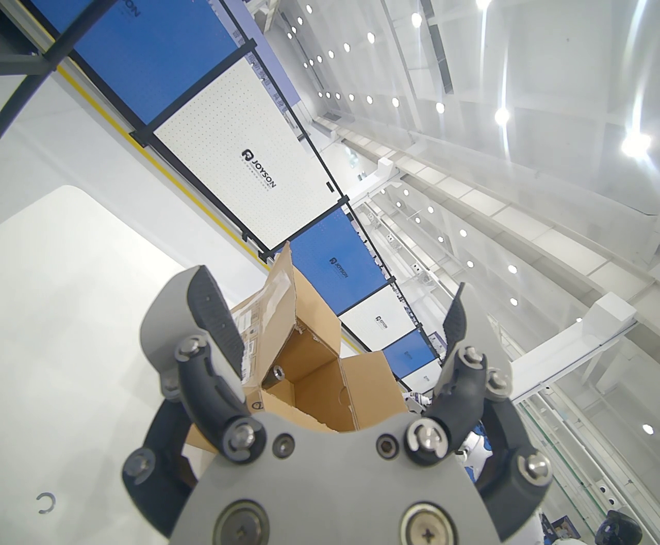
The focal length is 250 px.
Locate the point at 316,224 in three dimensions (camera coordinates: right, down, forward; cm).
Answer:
(-22.8, -54.4, 278.8)

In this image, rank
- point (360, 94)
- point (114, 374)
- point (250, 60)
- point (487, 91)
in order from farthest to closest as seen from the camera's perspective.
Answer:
1. point (360, 94)
2. point (487, 91)
3. point (250, 60)
4. point (114, 374)

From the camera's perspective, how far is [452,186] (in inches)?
285.46

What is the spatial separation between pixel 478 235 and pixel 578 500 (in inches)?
275.98

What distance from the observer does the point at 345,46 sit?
6937 millimetres

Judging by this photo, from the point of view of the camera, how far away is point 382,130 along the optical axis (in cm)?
821.4

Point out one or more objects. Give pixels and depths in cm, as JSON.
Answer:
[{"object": "box", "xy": [310, 361], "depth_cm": 64.0}]

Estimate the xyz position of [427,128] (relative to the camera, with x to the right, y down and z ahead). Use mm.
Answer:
(2576, -4112, 6933)

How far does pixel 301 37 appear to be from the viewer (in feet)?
23.62

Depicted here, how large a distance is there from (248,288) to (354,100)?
28.368ft

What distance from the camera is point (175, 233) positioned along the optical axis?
67.69 inches

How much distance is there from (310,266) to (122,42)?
2494mm

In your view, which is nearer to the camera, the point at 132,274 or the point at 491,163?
the point at 132,274

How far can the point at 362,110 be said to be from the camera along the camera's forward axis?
27.221 feet

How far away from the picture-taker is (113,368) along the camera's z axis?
0.33m

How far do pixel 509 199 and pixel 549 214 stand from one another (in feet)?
3.36

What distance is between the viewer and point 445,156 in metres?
7.04

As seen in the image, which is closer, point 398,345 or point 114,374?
point 114,374
